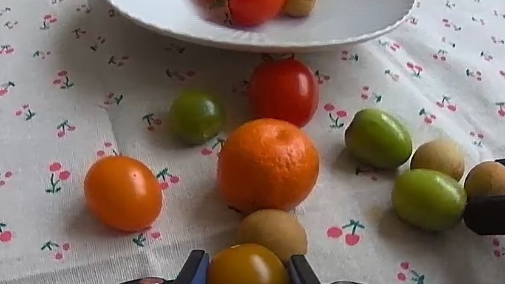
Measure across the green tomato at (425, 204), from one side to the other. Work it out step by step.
True size: about 2.6 cm
Edges: (418, 227), (438, 171)
Apparent size = sqrt((438 - 418)^2 + (227 - 171)^2) = 59 px
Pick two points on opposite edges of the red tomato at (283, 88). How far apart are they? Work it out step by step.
True size: about 3.5 cm
Edges: (249, 81), (318, 97)
Apparent size = sqrt((318 - 249)^2 + (97 - 81)^2) = 71 px
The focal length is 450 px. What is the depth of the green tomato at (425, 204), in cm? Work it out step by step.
Depth = focal length * true size / apparent size = 450 * 2.6 / 59 = 19.8 cm
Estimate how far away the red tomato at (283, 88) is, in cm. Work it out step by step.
Depth = focal length * true size / apparent size = 450 * 3.5 / 71 = 22.2 cm
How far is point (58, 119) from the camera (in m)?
0.23
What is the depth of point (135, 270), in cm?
17.6
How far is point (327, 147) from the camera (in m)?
0.23
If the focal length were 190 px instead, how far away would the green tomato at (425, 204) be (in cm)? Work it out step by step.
Depth = focal length * true size / apparent size = 190 * 2.6 / 59 = 8.4 cm
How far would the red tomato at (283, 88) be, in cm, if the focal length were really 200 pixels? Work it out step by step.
Depth = focal length * true size / apparent size = 200 * 3.5 / 71 = 9.9 cm
